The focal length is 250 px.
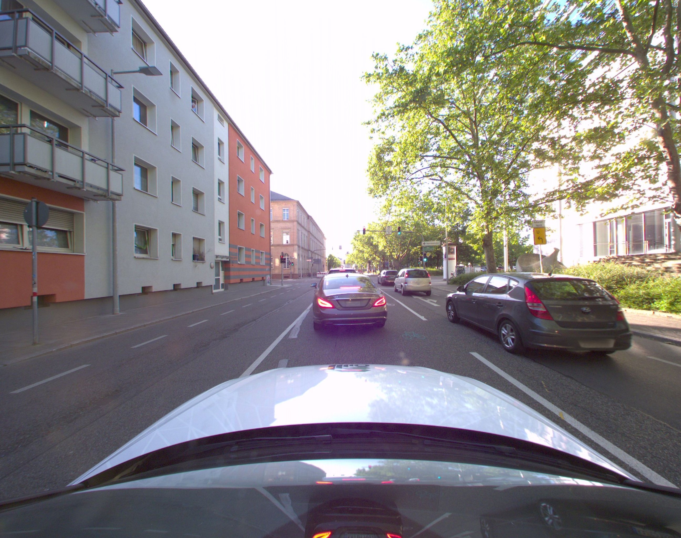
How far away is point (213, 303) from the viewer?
40.2 ft

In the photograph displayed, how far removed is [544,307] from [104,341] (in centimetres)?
918

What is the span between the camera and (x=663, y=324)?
20.6 ft

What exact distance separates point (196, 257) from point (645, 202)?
18.7 m

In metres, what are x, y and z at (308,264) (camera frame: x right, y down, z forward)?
(-8.23, -0.72, 56.32)

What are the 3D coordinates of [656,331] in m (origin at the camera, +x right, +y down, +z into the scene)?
(7.07, 1.44, 5.79)

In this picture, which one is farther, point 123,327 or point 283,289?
point 283,289

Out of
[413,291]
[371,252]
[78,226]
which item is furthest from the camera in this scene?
[371,252]

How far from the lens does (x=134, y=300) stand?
1034cm

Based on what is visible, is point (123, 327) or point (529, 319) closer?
point (529, 319)

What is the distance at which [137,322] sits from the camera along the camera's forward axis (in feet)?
26.3

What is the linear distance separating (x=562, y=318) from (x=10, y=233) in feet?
41.8

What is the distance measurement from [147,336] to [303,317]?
161 inches

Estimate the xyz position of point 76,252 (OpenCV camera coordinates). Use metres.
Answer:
(-8.70, -0.49, 8.23)

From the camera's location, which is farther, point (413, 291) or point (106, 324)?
point (413, 291)

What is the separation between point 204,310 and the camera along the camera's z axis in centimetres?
1073

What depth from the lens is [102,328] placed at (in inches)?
279

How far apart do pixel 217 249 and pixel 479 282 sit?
1580 cm

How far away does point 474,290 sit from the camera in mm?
6360

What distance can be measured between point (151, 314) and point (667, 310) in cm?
1629

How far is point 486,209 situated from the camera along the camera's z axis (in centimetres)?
1467

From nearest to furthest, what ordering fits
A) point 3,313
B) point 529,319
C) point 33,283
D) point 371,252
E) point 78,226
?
point 529,319
point 3,313
point 33,283
point 78,226
point 371,252

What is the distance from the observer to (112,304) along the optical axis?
9368 millimetres
